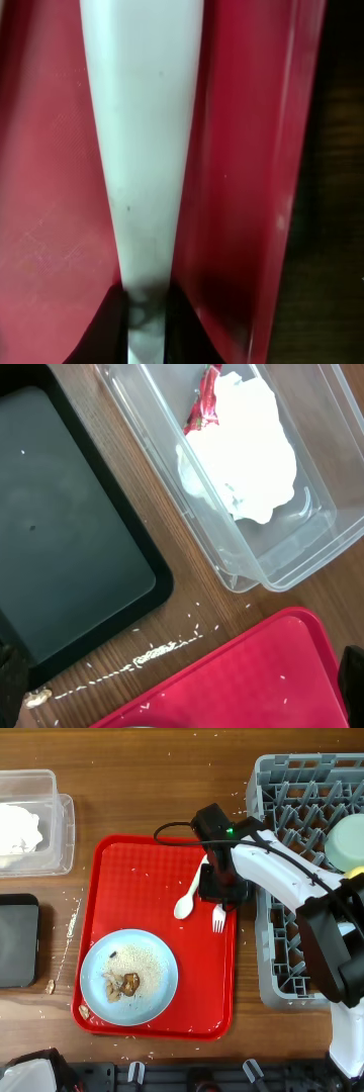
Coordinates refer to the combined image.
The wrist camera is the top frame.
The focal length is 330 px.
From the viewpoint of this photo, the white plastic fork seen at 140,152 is 6.9 cm away.
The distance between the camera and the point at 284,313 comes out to 10.4 cm.
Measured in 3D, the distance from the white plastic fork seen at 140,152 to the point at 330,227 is 5.5 cm.
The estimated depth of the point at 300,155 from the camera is 8.1 cm.
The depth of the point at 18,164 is 7.5 cm.
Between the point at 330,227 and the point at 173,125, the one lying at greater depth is the point at 330,227.
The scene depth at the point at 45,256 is 8.6 cm.
